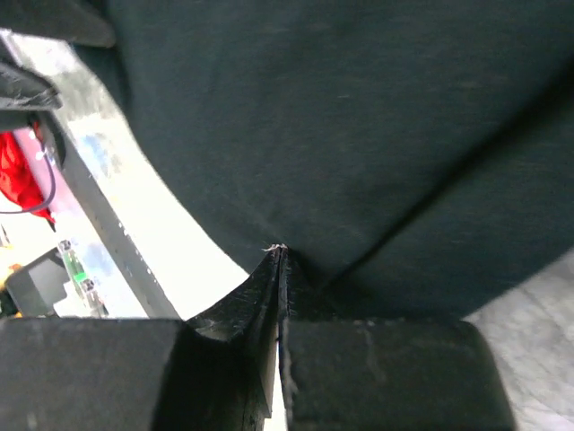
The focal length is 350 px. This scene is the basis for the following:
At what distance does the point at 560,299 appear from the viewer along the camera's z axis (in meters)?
0.09

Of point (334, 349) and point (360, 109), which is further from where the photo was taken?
point (360, 109)

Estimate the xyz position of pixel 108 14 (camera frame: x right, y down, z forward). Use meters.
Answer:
(-0.096, -0.102, 0.179)

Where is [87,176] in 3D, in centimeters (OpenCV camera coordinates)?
(-24.7, -4.5, 41.8)

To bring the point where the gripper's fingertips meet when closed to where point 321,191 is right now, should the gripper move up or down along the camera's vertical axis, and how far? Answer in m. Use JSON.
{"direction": "up", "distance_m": 0.026}

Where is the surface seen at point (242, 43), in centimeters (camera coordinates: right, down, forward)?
(-1.7, -5.6, 11.5)

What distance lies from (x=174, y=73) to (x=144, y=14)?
3.0 centimetres

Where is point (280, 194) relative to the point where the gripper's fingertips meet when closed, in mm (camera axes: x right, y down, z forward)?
(0, -26, -17)

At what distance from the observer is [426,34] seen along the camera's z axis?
76 mm

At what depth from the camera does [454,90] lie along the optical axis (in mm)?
76

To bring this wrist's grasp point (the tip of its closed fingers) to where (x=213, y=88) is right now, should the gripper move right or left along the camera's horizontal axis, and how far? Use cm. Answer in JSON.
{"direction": "left", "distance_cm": 2.6}

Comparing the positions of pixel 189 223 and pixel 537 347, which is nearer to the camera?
pixel 537 347

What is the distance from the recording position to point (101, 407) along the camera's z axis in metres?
0.03

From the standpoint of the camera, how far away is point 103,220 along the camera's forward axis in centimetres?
44.0

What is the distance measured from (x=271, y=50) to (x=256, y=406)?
0.10 meters

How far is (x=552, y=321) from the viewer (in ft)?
0.29

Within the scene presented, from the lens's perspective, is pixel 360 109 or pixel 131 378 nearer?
pixel 131 378

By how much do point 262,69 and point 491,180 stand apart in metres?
0.08

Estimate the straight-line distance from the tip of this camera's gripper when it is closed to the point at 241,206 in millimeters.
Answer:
29

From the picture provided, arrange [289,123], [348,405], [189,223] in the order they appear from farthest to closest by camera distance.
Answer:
[189,223]
[289,123]
[348,405]

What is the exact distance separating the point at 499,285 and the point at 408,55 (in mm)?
61

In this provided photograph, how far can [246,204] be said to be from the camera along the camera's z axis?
153 millimetres

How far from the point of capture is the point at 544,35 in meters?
0.06

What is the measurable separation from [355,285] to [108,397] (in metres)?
0.10

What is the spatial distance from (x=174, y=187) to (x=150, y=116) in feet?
0.13

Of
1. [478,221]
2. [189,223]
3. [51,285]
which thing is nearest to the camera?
[478,221]

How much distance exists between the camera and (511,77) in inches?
2.66
